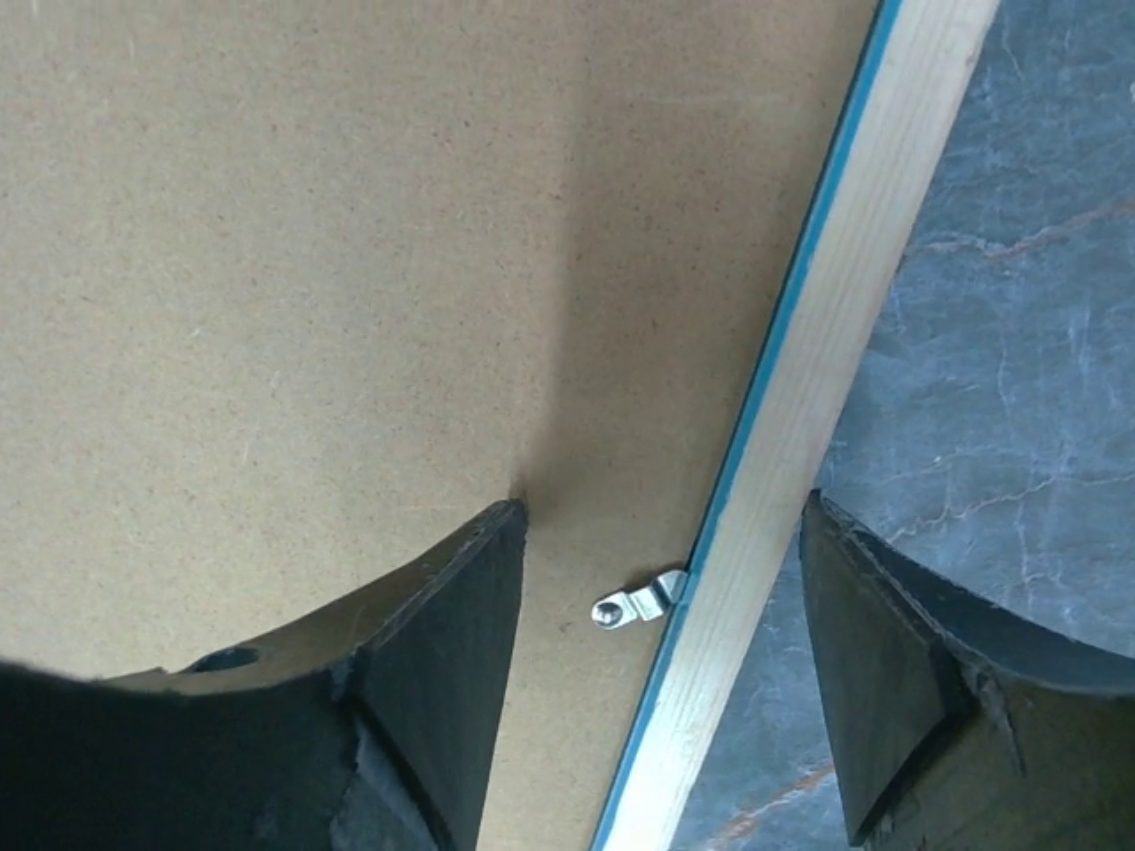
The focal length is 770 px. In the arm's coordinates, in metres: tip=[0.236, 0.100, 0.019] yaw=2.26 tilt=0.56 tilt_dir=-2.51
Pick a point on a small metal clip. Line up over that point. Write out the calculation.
Small metal clip: at (637, 603)
Where the gripper would land: (659, 500)
Gap right in the picture ≈ -0.005 m
Gap up in the picture ≈ -0.025 m
Picture right, in the arm's axes = (cos(yaw), sin(yaw)) = (cos(2.26), sin(2.26)) = (-0.636, 0.772)
Picture up, in the arm's axes = (-sin(yaw), cos(yaw)) = (-0.772, -0.636)
Move = gap right × picture right + gap up × picture up = -0.005 × (-0.636, 0.772) + (-0.025) × (-0.772, -0.636) = (0.022, 0.012) m
Goal = tip + move = (0.236, 0.100) + (0.022, 0.012) = (0.258, 0.112) m
Length of the move = √(0.022² + 0.012²) = 0.025 m
Lined up already (within 0.02 m)? 0.025 ≥ 0.02, so no
